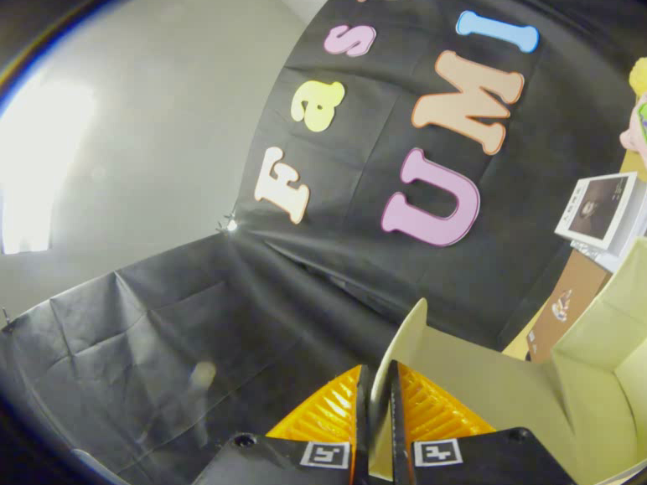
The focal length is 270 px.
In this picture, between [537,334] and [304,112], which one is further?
[304,112]

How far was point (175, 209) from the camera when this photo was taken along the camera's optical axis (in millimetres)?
1206

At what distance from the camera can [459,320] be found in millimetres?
906

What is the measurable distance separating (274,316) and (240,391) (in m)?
0.358

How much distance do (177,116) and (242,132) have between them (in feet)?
1.160

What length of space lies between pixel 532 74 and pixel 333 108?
730mm

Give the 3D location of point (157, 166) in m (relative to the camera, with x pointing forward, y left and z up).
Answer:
(1.046, 0.777, 0.400)

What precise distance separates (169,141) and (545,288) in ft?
5.406

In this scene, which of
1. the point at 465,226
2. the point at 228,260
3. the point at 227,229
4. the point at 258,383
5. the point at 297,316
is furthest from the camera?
the point at 227,229

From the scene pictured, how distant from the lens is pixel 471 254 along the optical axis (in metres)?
0.825

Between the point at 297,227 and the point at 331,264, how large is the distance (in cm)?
23.5

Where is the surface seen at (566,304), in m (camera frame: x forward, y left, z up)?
(0.382, -0.487, -0.140)

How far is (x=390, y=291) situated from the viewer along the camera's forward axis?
1032 millimetres

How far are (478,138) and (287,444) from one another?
920 millimetres

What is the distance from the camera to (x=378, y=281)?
1.050 metres

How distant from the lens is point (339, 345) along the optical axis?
0.875m

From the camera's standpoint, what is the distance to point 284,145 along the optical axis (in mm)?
1098

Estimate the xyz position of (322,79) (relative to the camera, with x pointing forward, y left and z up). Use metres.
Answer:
(0.917, 0.048, 0.745)

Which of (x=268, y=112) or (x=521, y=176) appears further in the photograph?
(x=268, y=112)

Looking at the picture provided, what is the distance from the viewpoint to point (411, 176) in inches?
33.91

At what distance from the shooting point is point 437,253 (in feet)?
2.931

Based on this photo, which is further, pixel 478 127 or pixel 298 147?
pixel 298 147

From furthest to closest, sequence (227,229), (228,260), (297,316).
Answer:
1. (227,229)
2. (228,260)
3. (297,316)
